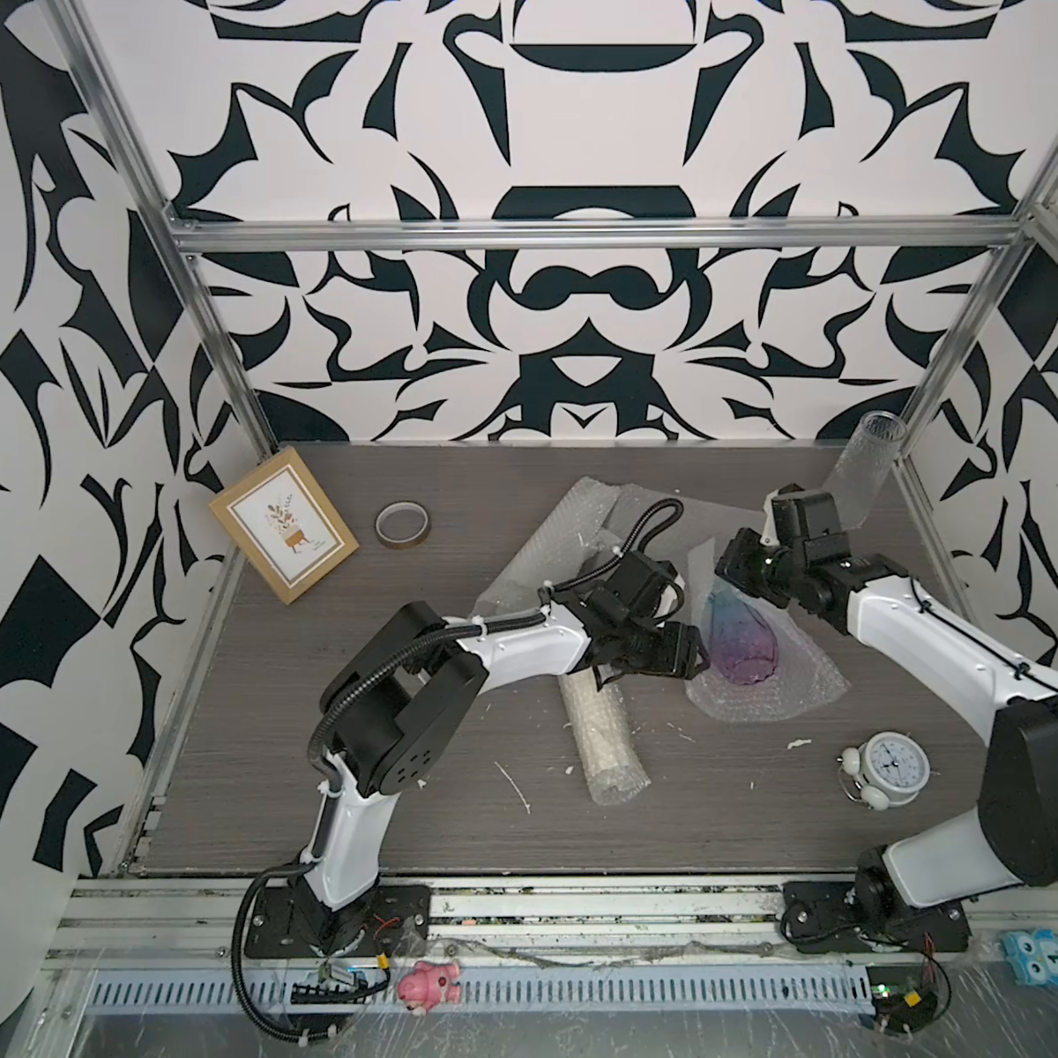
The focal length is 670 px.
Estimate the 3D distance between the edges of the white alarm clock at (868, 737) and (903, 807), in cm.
8.7
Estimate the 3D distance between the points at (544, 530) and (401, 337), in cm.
40.1
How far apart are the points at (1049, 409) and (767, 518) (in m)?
0.408
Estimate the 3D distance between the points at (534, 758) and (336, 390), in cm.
70.8
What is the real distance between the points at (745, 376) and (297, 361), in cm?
77.0
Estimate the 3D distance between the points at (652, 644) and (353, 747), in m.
0.395
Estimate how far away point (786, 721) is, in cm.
90.1
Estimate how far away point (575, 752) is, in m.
0.848
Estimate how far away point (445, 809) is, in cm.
84.2
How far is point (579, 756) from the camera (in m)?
0.840
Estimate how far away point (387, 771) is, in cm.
49.7
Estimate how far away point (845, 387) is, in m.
1.186
